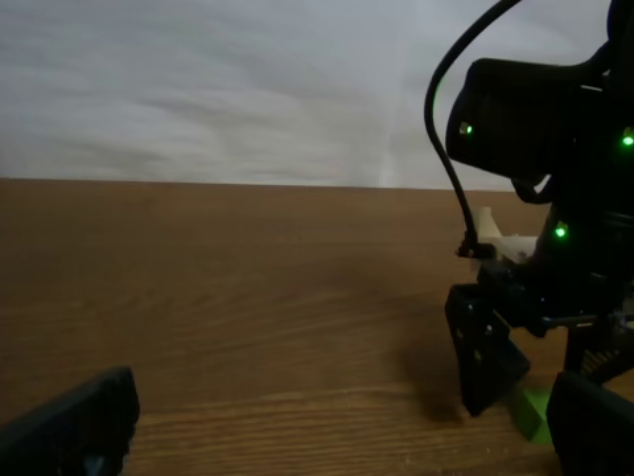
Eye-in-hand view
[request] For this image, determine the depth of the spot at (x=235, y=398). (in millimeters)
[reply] 309
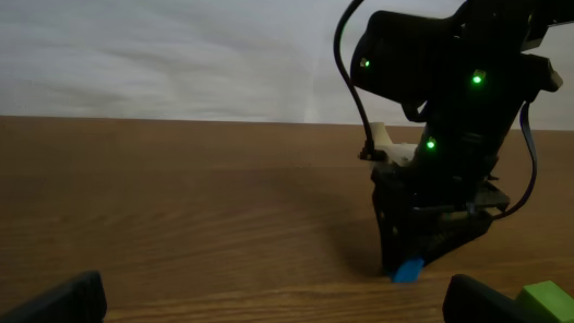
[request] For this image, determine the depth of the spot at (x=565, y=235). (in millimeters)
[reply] 486
